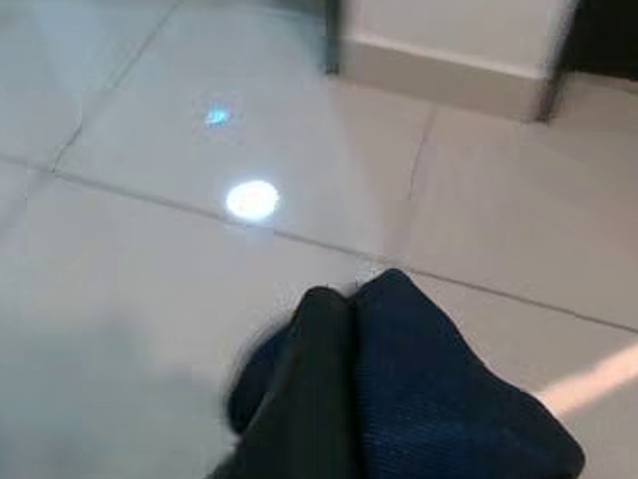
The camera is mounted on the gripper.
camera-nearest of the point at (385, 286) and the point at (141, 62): the point at (385, 286)
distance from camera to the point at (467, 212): 104.4 cm
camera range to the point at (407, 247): 100.3 cm
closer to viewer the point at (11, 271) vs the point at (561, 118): the point at (11, 271)
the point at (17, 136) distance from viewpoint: 110.7 cm
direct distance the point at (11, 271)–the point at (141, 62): 45.2 cm
